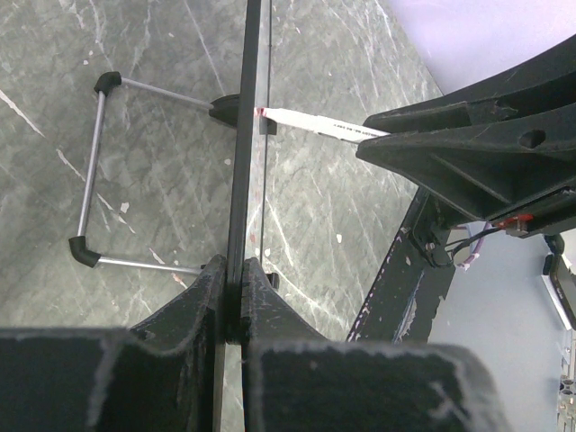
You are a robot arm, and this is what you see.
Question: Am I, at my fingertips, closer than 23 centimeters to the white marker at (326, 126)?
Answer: yes

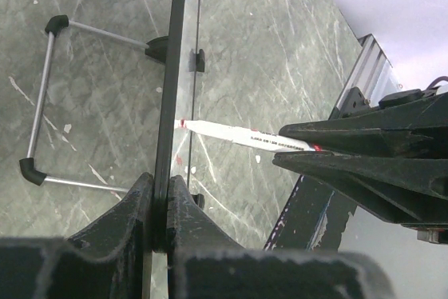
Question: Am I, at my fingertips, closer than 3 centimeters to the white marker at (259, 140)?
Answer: no

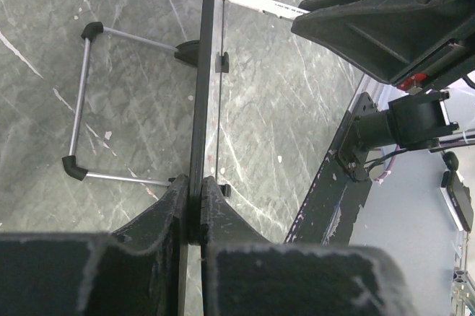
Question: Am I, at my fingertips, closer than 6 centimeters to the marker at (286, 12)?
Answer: no

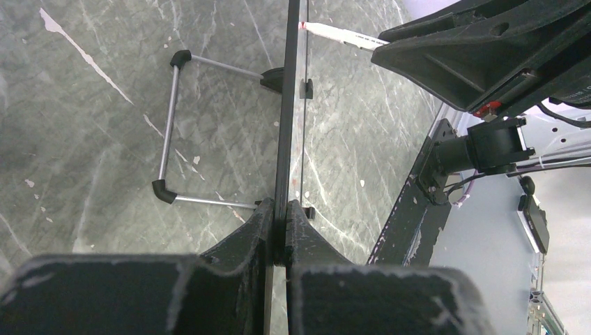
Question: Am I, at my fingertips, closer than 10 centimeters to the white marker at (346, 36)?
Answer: no

